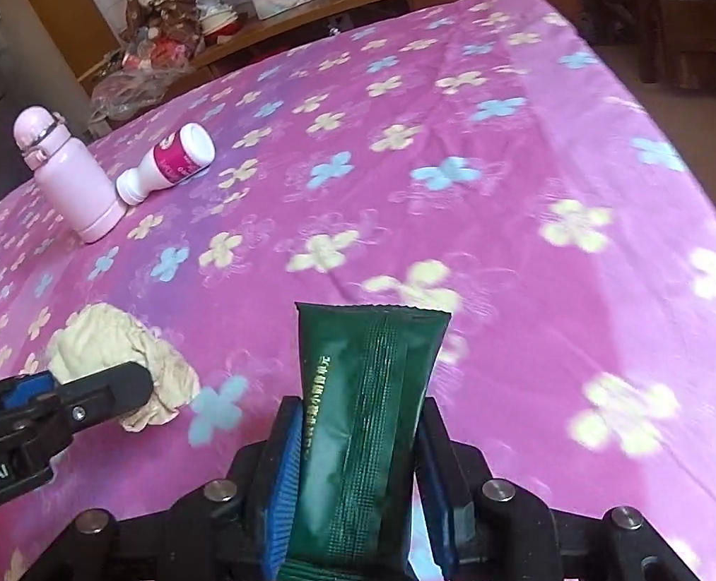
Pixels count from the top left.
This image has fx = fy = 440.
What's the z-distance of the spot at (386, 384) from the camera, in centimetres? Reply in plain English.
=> Roughly 11.3 centimetres from the viewpoint.
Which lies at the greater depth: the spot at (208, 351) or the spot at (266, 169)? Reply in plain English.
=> I'd go with the spot at (266, 169).
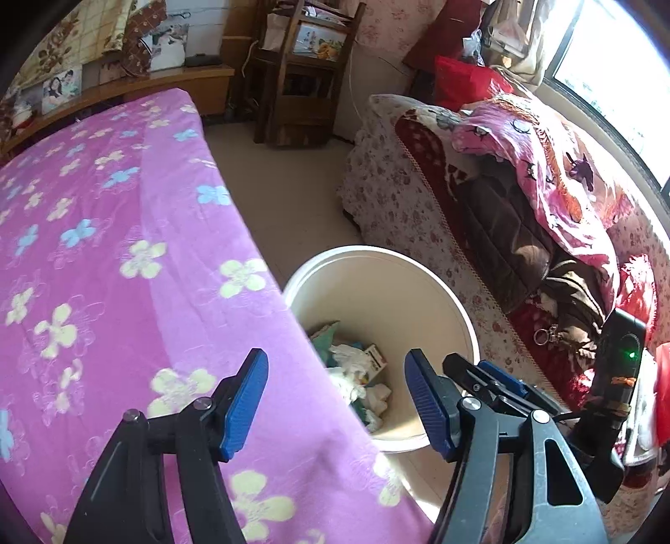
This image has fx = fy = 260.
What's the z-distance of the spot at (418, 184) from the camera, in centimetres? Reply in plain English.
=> Roughly 59.3 centimetres from the viewpoint.
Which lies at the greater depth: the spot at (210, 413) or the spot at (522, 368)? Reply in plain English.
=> I'd go with the spot at (522, 368).
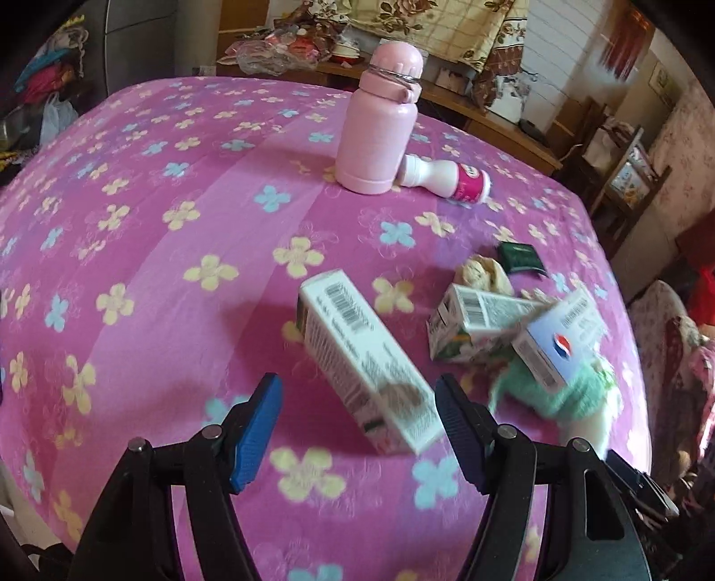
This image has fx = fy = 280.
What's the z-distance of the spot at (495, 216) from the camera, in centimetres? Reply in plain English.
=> Roughly 32.9 centimetres from the viewpoint.
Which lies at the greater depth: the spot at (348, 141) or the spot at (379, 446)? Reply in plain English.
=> I'd go with the spot at (348, 141).
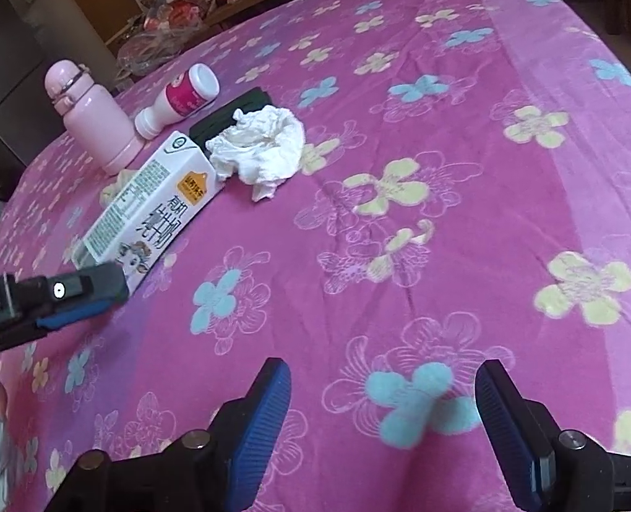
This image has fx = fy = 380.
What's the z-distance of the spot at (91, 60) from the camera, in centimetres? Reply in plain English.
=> Roughly 173.0 centimetres from the viewpoint.
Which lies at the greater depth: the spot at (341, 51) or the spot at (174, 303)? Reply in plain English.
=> I'd go with the spot at (341, 51).
